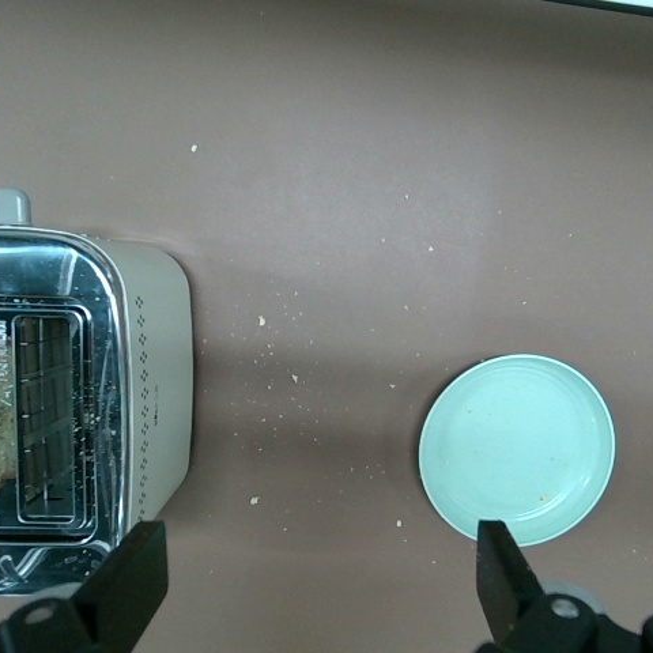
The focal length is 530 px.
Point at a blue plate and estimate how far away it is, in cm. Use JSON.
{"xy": [517, 448], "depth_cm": 54.3}
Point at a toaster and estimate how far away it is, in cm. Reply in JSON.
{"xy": [85, 313], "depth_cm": 33.6}
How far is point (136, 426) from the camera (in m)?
0.365
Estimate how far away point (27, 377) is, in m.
0.355
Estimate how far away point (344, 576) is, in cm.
55.6
